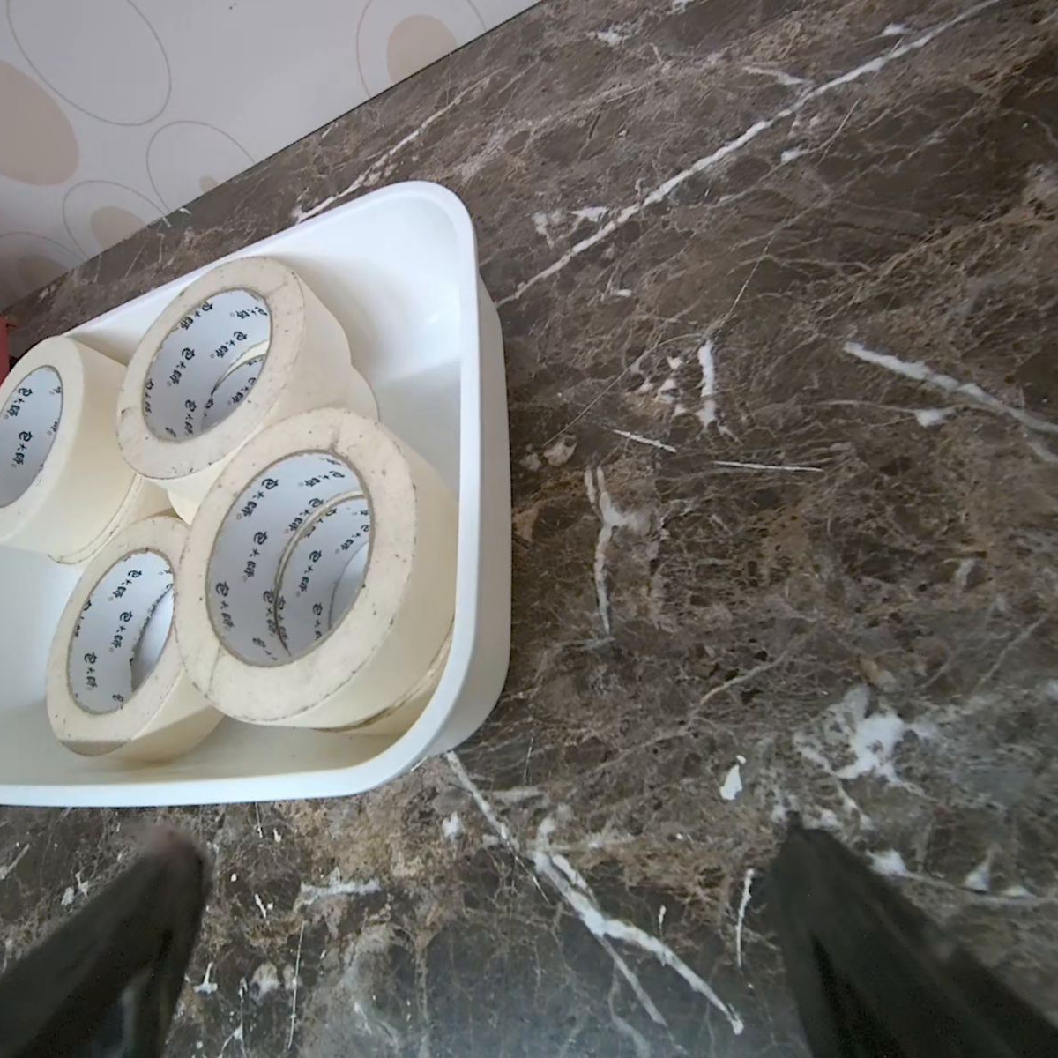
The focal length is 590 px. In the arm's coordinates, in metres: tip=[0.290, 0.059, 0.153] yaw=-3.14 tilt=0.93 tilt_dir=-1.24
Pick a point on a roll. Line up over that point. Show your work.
Roll: at (242, 358)
Going straight down, the gripper lands at: (655, 825)
Error right in the picture ≈ -0.197 m
Error up in the picture ≈ 0.216 m
Picture right, in the arm's axes = (cos(yaw), sin(yaw)) = (cos(-3.14), sin(-3.14)) = (-1.000, -0.002)
Picture up, in the arm's axes = (-sin(yaw), cos(yaw)) = (0.002, -1.000)
Move = error right × picture right + error up × picture up = -0.197 × (-1.000, -0.002) + 0.216 × (0.002, -1.000) = (0.197, -0.216) m
Goal = tip + move = (0.290, 0.059) + (0.197, -0.216) = (0.487, -0.157) m
Distance to move = √(0.197² + (-0.216)²) = 0.292 m
Lined up before the move (within 0.02 m)? 0.292 ≥ 0.02, so no
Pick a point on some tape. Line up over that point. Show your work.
Tape: at (112, 619)
Going straight down, the gripper lands at: (655, 825)
Error right in the picture ≈ -0.285 m
Error up in the picture ≈ 0.091 m
Picture right, in the arm's axes = (cos(yaw), sin(yaw)) = (cos(-3.14), sin(-3.14)) = (-1.000, -0.002)
Picture up, in the arm's axes = (-sin(yaw), cos(yaw)) = (0.002, -1.000)
Move = error right × picture right + error up × picture up = -0.285 × (-1.000, -0.002) + 0.091 × (0.002, -1.000) = (0.285, -0.090) m
Goal = tip + move = (0.290, 0.059) + (0.285, -0.090) = (0.575, -0.031) m
Distance to move = √(0.285² + (-0.090)²) = 0.299 m
Lined up before the move (within 0.02 m)? 0.299 ≥ 0.02, so no
